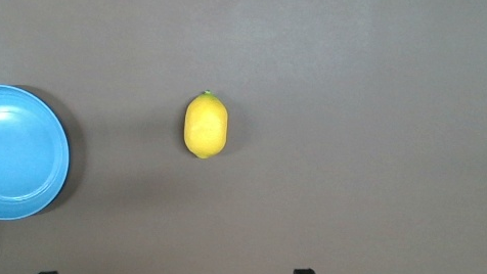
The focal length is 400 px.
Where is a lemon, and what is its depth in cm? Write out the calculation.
Pixel: (206, 126)
Opposite edges: (203, 159), (207, 91)
Span in pixels = sqrt((207 - 203)**2 + (159 - 91)**2) = 68 px
Physical span ~ 9.3 cm
Depth = focal length * physical span / span in pixels = 400 * 9.3 / 68 = 54.7 cm
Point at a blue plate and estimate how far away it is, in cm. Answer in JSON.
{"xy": [1, 151], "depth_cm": 58.4}
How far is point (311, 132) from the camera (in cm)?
58.2
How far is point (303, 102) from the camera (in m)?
0.577
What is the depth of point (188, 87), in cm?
57.9
